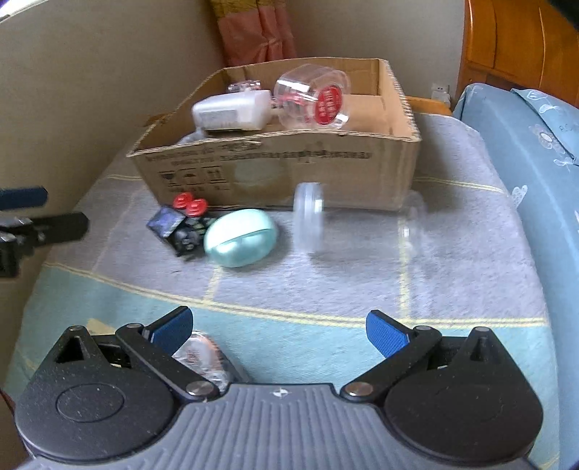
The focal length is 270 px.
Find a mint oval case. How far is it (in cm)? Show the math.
Pixel: (241, 237)
Endpoints: (204, 249), (277, 227)
Size in the image = √((277 − 204)² + (249 − 227)²) = 76 px
Real size ≈ 6.1 cm
Depth = focal length × real size / size in the image = 270 × 6.1 / 76 = 21.7 cm
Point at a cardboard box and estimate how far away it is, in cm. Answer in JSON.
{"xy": [275, 163], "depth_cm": 20.0}
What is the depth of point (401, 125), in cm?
20.0
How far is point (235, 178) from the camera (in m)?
0.220
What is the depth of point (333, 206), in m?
0.227
